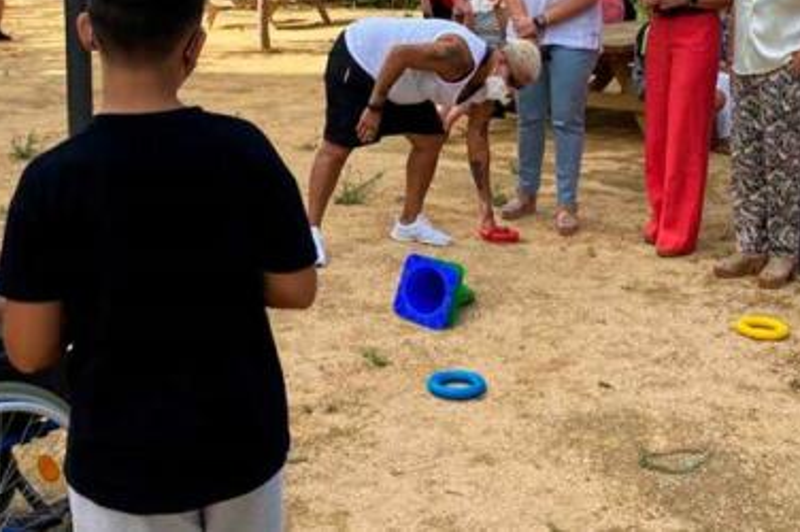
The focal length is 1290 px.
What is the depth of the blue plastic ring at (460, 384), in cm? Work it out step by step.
Endpoints: (425, 384), (488, 384)
Actual span: about 19.0 cm
Span in the image = 488 - 425 = 63 px
Distance = focal length * actual span / span in the image = 1290 * 19.0 / 63 = 389.0 cm
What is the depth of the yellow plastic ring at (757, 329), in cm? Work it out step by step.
Endpoints: (732, 325), (790, 329)
Actual span: about 20.2 cm
Span in the image = sqrt((790 - 732)^2 + (329 - 325)^2) = 58 px
Distance = focal length * actual span / span in the image = 1290 * 20.2 / 58 = 449.3 cm
